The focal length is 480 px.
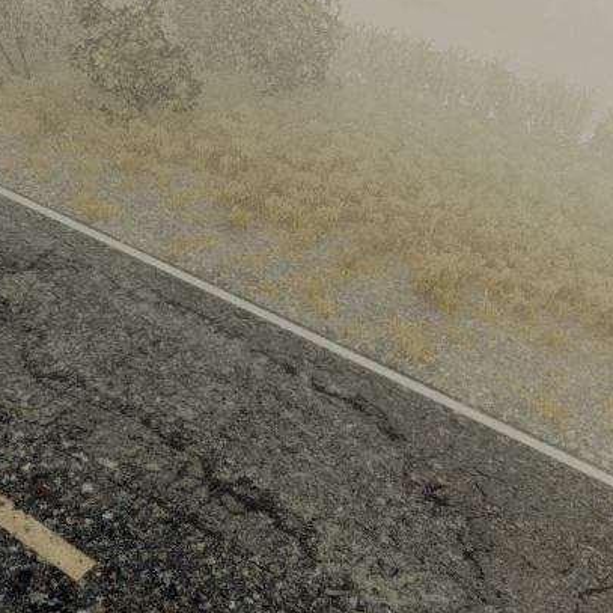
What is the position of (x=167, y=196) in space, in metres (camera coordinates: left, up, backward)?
(2.57, 2.08, -9.80)

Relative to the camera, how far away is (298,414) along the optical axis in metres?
5.51

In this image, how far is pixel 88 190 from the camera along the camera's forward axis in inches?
384

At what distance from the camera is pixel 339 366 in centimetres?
625

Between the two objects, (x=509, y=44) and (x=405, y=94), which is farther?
(x=509, y=44)

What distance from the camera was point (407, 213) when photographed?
9911mm

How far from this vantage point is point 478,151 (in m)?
13.5

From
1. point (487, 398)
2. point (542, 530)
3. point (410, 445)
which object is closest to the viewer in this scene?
point (542, 530)

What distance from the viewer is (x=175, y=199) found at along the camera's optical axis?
9.70 metres

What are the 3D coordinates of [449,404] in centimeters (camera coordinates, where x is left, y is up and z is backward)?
(-182, -124, -587)

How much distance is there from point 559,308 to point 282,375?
5064 mm

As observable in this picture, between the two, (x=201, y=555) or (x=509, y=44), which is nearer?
(x=201, y=555)

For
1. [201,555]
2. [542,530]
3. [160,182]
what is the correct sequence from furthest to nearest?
[160,182]
[542,530]
[201,555]

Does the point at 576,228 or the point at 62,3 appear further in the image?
the point at 62,3

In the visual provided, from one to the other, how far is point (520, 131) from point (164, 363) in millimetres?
14932

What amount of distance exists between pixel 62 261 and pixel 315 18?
10190mm

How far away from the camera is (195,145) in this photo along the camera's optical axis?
1199 centimetres

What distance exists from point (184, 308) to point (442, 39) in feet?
109

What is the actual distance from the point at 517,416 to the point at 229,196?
6.75 m

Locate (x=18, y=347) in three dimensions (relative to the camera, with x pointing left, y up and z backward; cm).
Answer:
(323, -48, -603)

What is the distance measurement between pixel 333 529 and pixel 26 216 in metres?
7.10

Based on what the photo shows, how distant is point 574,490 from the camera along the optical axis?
4928mm

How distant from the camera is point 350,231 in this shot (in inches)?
361
